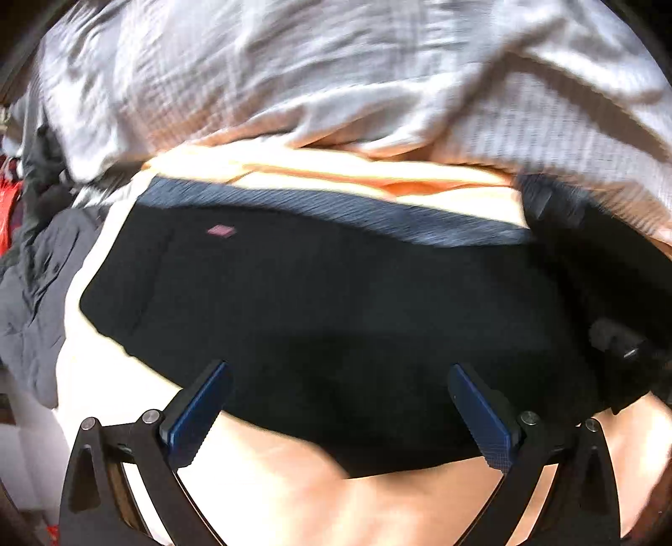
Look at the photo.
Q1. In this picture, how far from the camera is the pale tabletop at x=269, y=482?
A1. around 173 mm

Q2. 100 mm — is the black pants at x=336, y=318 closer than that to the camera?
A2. no

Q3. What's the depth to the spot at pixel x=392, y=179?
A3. around 258 mm

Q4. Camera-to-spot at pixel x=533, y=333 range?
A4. around 185 mm

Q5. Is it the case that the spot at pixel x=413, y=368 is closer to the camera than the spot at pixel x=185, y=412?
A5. no

